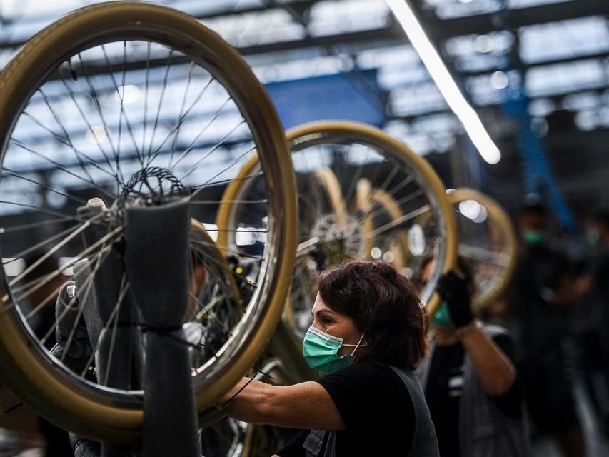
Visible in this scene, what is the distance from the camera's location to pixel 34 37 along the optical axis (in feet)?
5.27

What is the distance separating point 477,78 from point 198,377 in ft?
54.9

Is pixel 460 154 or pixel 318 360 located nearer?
pixel 318 360

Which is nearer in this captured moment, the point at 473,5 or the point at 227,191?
the point at 227,191

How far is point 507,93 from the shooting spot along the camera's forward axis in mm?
13383

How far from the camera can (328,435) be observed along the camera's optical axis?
2143 millimetres

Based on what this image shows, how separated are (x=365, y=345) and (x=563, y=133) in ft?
76.6

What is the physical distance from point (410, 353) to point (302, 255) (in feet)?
5.57

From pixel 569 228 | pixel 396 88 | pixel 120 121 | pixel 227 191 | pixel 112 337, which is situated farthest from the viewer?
pixel 396 88

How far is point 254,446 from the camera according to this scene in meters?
3.46

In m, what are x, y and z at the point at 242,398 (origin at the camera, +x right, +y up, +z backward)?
(-0.12, -0.34, -1.93)

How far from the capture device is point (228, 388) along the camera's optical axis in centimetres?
187

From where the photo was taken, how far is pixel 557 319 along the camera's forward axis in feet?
22.7

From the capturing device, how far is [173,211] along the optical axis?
170 cm

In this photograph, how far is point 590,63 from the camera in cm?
1931

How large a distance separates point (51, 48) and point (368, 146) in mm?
2084

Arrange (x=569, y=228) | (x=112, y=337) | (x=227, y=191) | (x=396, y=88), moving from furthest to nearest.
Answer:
(x=396, y=88) → (x=569, y=228) → (x=227, y=191) → (x=112, y=337)

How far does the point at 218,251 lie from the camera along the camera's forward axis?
272 cm

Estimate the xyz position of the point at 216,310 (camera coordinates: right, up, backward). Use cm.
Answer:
(-28, -26, -313)

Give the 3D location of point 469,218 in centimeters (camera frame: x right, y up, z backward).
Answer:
(183, 11, -1085)

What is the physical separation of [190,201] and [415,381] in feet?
2.30

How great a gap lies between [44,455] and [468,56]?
1379cm

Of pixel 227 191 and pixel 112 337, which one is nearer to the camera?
pixel 112 337
